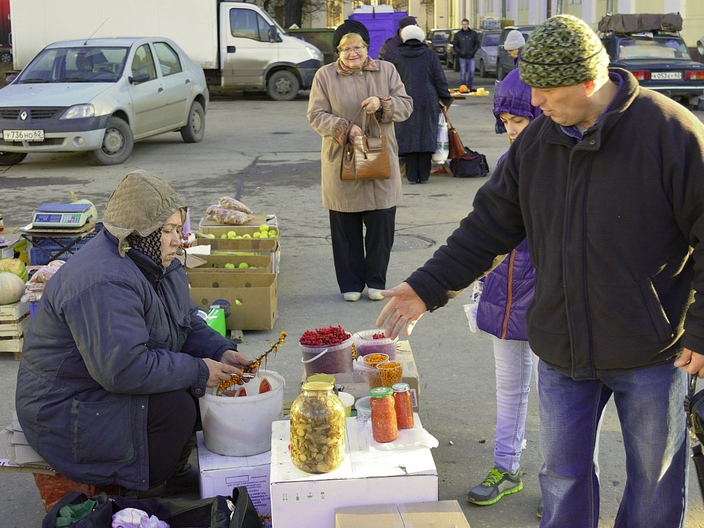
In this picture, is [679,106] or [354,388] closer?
[679,106]

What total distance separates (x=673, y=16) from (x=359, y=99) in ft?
49.5

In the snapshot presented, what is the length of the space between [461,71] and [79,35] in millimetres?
11215

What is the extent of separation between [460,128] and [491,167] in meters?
4.19

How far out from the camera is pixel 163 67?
1401 cm

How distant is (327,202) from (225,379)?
2.70 metres

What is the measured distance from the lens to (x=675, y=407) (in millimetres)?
2640

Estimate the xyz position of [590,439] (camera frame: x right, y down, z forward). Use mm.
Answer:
(756, 557, 2818)

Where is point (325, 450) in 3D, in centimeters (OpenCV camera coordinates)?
(-9, 63, 299)

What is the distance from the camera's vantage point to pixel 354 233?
6.33 metres

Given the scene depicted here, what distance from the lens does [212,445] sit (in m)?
3.64

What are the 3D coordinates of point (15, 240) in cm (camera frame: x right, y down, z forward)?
(-262, -18, 695)

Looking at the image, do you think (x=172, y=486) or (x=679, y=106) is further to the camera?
(x=172, y=486)

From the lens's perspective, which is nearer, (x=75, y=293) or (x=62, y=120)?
(x=75, y=293)

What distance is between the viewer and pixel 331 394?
3.15 meters

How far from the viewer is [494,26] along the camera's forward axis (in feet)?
119

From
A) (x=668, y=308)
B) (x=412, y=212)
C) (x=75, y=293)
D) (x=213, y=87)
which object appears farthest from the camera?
(x=213, y=87)

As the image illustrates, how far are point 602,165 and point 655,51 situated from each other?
55.7 ft

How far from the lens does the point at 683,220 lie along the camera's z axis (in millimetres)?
2466

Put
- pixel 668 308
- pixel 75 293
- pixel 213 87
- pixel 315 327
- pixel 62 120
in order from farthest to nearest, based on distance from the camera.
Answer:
pixel 213 87, pixel 62 120, pixel 315 327, pixel 75 293, pixel 668 308

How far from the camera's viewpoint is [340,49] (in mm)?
6012

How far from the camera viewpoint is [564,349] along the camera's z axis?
8.79ft

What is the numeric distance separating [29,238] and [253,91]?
737 inches
